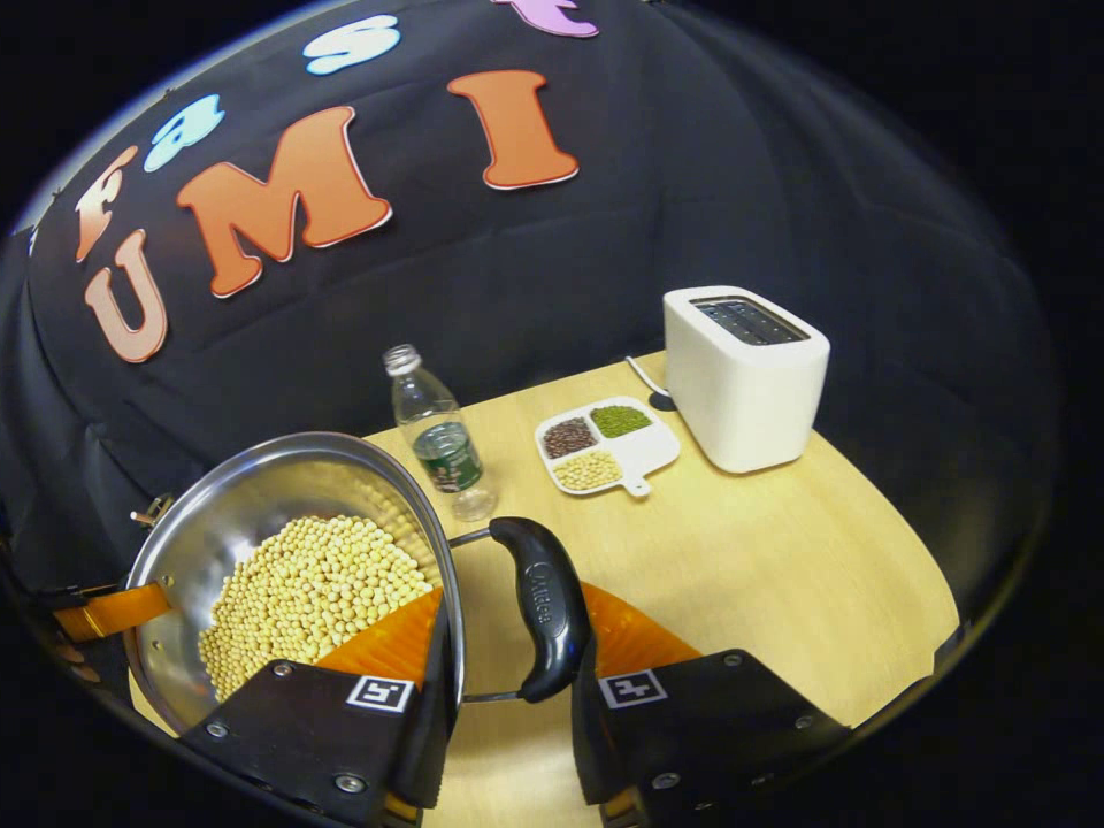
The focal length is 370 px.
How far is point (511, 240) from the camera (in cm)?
55.4
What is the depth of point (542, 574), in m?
0.11
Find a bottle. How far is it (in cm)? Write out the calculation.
Location: (429, 415)
Edge pixels: (411, 446), (462, 420)
Size in the image = √((462 − 411)² + (446 − 420)²) = 57 px
Actual size ≈ 5.6 cm
Depth = focal length × actual size / size in the image = 370 × 5.6 / 57 = 36.4 cm
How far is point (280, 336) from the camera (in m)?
0.57
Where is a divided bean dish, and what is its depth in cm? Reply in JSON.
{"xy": [607, 444], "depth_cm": 43.3}
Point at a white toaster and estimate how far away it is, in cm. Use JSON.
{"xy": [745, 352], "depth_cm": 26.7}
